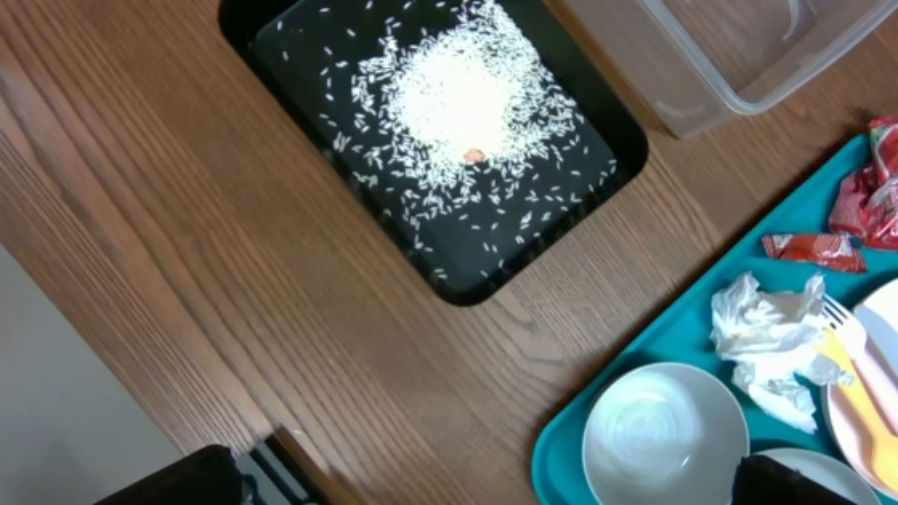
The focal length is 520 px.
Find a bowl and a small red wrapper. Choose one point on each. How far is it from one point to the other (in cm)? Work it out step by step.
Bowl: pixel (666, 440), depth ≈ 40.0 cm
Small red wrapper: pixel (829, 250), depth ≈ 39.5 cm
Difference across the image ≈ 19.1 cm
Depth difference = 40.0 − 39.5 = 0.5 cm
Straight-line distance = √(difference across the image² + depth difference²) = √(19.1² + 0.5²) = 19.1 cm
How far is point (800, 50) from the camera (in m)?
0.386
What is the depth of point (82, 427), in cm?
111.7
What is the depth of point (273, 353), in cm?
38.3
